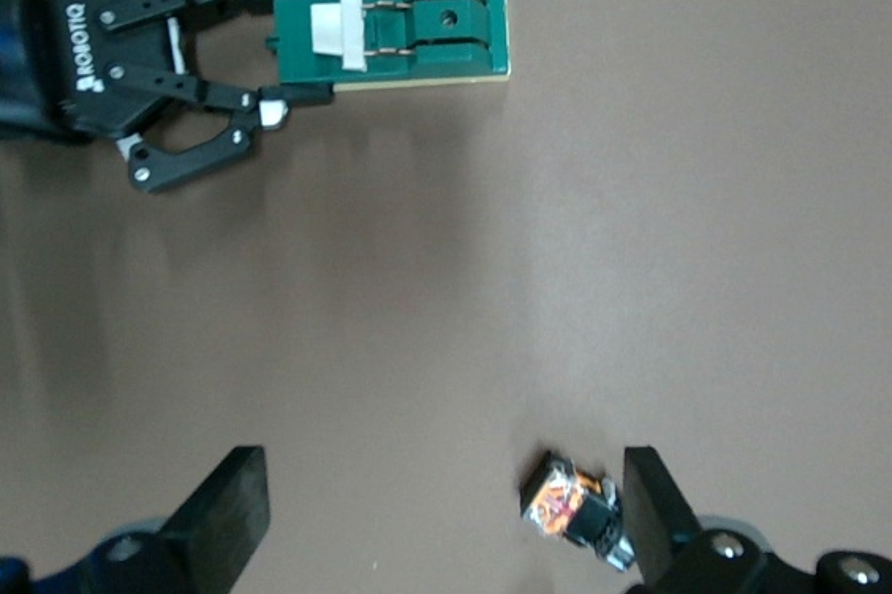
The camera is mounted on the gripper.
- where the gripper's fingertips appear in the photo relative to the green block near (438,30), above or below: below
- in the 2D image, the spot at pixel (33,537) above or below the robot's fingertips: below
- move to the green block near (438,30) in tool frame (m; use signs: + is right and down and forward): [-0.011, -0.148, 0.149]
